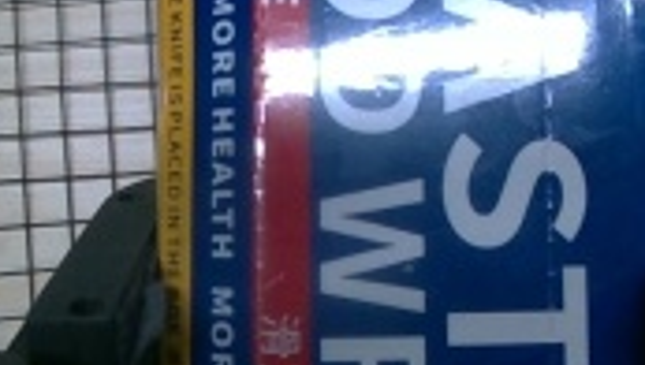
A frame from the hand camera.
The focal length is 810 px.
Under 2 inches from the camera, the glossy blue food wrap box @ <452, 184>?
No.

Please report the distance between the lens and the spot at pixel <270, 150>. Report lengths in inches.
3.0 inches.

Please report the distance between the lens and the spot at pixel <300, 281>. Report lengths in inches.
3.0 inches.

